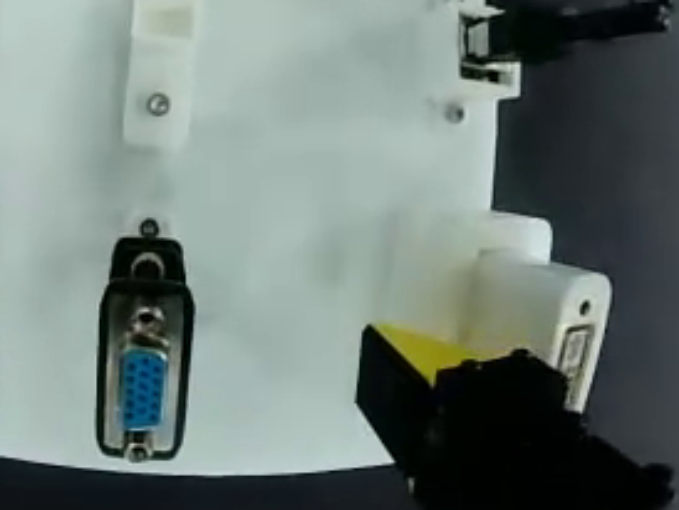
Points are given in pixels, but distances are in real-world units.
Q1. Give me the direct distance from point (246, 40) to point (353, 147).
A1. Approximately 3.8 centimeters

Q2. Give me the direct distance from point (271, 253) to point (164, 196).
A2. Approximately 3.0 centimeters

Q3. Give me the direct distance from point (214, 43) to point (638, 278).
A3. Approximately 19.0 centimeters

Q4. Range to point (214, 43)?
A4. Approximately 11.5 centimeters

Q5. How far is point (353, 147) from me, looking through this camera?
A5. Approximately 13.2 centimeters

